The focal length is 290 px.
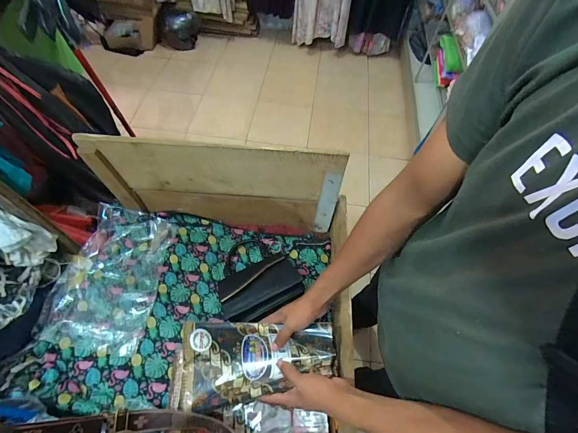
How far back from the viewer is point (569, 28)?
189 millimetres

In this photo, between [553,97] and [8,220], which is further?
[8,220]

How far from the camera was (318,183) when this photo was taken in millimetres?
696

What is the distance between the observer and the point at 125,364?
67.2cm

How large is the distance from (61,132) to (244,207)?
559mm

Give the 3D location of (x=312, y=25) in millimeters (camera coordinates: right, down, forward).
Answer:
(198, -1631, 2491)

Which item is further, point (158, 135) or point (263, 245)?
point (158, 135)

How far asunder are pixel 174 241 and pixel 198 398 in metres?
0.42

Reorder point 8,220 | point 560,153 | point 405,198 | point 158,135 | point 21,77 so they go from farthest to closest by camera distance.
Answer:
point 158,135, point 21,77, point 8,220, point 405,198, point 560,153

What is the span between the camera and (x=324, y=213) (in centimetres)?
76.9

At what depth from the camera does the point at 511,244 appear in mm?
222

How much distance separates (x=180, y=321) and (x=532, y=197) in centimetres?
74.0

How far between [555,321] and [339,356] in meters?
0.43

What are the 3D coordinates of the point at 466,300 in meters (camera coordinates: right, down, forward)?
(0.169, 0.080, 0.278)

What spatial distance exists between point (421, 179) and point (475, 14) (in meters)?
1.71

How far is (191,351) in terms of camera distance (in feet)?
1.98

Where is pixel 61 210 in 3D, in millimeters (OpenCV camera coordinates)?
(-693, -18, 887)

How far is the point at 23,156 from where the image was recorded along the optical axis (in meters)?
0.79

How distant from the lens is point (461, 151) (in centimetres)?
31.0

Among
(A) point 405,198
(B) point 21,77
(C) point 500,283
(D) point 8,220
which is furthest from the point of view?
(B) point 21,77

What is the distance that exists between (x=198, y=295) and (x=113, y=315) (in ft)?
0.67

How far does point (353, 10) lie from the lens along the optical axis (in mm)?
2325

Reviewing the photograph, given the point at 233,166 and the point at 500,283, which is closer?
the point at 500,283
